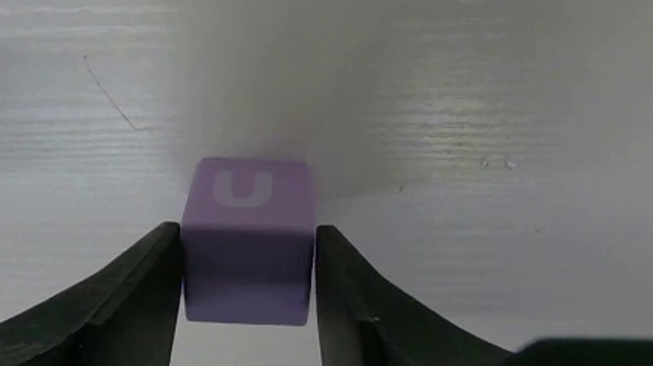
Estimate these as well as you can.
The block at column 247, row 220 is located 0.7 in from the end effector's fingertips.
